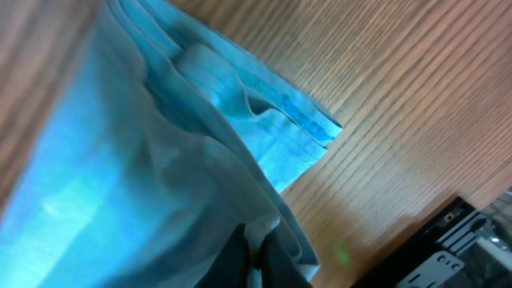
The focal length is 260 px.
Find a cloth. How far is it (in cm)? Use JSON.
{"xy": [120, 184], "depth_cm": 15.7}
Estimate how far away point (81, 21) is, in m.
0.121
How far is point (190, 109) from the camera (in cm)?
14.0
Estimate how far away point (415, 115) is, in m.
0.201
